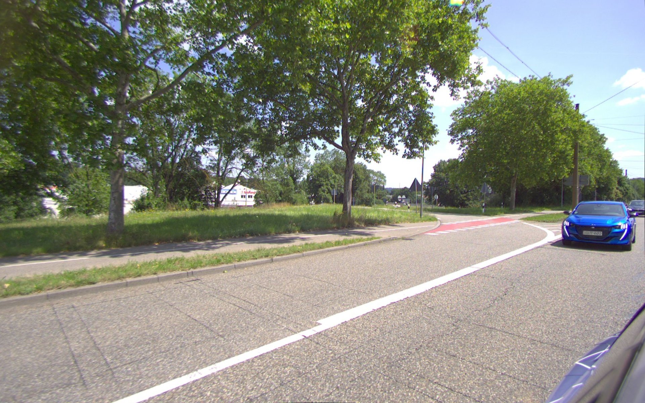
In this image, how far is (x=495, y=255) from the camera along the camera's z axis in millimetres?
8754

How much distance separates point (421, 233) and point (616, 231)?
623 cm

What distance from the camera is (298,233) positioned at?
12.6m

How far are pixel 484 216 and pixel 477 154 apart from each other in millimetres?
13363

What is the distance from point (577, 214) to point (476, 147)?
101ft

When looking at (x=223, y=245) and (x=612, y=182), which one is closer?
(x=223, y=245)

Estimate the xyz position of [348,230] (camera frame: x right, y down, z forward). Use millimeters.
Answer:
(1269, 1342, 14000)

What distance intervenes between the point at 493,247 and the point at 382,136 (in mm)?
11771

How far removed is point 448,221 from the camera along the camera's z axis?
69.4ft

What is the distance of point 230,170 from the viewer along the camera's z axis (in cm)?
4901

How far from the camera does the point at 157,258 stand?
7130mm

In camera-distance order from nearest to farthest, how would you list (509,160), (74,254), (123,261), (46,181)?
(123,261)
(74,254)
(46,181)
(509,160)

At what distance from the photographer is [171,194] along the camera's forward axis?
134 ft

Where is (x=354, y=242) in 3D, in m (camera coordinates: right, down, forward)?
(1.11, 1.33, 10.22)

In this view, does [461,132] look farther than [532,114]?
Yes

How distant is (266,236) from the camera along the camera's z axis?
11726 mm

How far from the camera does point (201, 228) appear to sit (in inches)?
512

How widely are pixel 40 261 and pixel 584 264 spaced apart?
1184 centimetres

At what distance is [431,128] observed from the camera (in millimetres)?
18581

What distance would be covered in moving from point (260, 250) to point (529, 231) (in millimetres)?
12977

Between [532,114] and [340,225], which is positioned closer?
[340,225]

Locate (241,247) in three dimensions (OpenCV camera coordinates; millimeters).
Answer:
(-2043, 1276, 8818)

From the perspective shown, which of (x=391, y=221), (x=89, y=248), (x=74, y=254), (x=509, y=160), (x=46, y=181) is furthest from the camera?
(x=509, y=160)
